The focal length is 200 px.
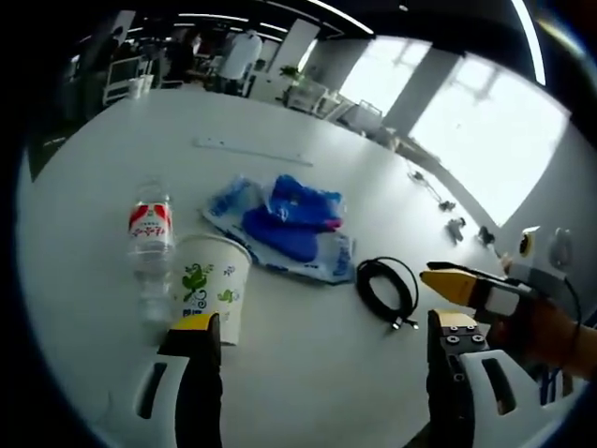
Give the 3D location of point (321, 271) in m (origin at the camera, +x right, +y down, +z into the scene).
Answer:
(0.029, 0.059, 0.244)

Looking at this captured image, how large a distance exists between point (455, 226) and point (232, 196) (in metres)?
0.807

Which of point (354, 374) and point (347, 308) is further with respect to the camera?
point (347, 308)

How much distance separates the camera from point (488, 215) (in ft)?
4.556

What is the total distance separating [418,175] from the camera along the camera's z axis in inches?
40.45

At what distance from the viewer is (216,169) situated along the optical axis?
0.331 m

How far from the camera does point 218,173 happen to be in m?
0.324

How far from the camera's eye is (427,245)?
448 mm

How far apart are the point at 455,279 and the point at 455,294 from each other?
1.4 cm

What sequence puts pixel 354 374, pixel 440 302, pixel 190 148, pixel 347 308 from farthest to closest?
pixel 190 148 > pixel 440 302 > pixel 347 308 > pixel 354 374

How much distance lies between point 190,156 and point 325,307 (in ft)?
1.146

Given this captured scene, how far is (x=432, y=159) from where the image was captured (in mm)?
1986

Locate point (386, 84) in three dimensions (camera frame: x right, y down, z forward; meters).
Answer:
(1.453, -2.463, 2.600)

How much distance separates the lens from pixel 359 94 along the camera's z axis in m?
3.196

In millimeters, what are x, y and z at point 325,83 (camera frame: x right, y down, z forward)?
(589, -3578, 4131)

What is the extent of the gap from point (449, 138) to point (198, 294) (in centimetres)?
278.5

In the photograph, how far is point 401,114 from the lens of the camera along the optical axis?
2386 mm

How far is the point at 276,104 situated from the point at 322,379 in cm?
331.4

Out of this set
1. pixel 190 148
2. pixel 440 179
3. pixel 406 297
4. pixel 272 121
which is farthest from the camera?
pixel 440 179

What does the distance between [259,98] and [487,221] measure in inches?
133.83

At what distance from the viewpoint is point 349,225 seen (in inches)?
14.29

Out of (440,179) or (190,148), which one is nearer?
(190,148)
